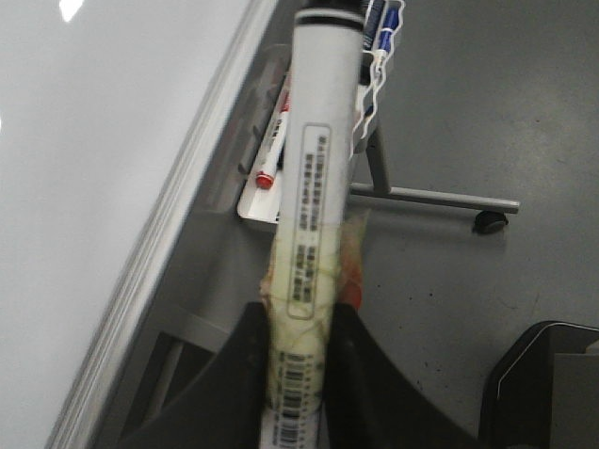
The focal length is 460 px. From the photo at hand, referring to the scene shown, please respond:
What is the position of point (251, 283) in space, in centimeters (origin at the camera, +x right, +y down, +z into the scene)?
(-4.2, 5.2, 41.3)

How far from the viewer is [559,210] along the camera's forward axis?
102.9 centimetres

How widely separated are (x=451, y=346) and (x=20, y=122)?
92.0 centimetres

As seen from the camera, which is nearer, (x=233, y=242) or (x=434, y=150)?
(x=233, y=242)

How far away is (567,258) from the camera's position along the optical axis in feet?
3.240

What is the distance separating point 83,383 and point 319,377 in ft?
0.517

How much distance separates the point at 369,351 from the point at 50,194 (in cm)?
18.0

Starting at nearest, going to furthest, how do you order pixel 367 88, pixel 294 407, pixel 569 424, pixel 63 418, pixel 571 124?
pixel 294 407 < pixel 63 418 < pixel 367 88 < pixel 569 424 < pixel 571 124

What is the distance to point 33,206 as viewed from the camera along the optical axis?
20.8cm

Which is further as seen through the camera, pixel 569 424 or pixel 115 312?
pixel 569 424

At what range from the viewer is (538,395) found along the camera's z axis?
0.751 m

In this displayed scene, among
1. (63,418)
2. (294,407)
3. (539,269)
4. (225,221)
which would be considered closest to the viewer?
(294,407)

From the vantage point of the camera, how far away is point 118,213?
0.232 meters

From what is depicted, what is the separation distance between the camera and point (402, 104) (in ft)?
4.056

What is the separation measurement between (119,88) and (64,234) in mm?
80

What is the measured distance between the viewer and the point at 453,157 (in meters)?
1.134

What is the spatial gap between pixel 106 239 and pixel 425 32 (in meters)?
1.309

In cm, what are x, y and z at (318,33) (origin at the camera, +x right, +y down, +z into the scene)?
(0.4, -3.6, 8.7)

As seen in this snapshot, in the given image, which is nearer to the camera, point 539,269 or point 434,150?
point 539,269

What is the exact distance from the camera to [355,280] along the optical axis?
127mm

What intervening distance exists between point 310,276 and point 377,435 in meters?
0.036

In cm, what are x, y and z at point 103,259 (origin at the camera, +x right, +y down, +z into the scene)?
(-9.4, 1.7, 22.5)

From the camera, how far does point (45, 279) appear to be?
0.209m
